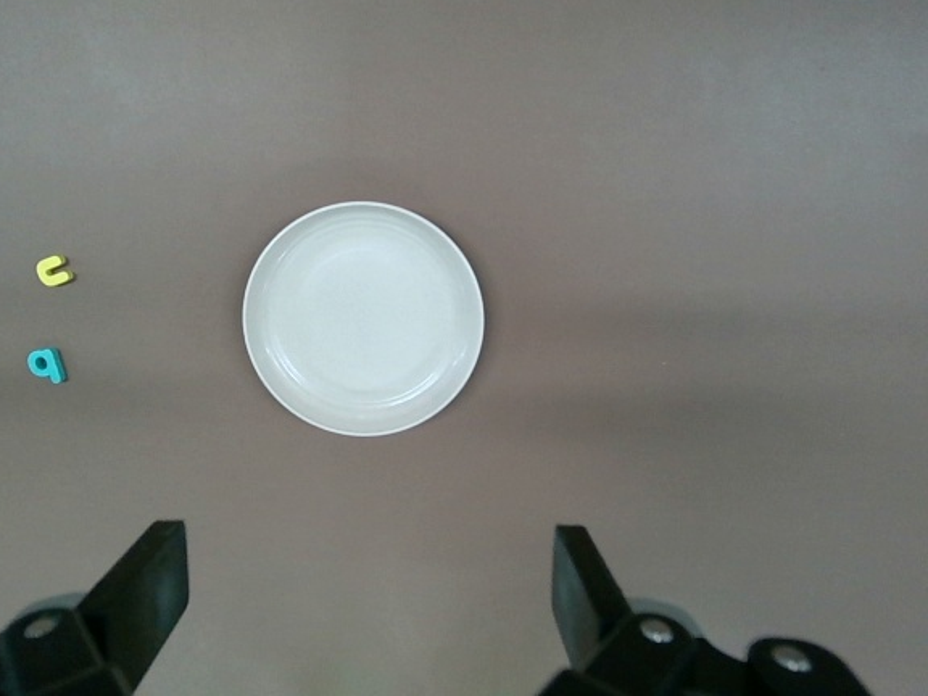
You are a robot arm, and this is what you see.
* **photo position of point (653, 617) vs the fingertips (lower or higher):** lower
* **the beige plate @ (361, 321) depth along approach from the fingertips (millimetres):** 375
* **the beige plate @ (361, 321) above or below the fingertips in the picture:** above
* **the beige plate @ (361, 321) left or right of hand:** left
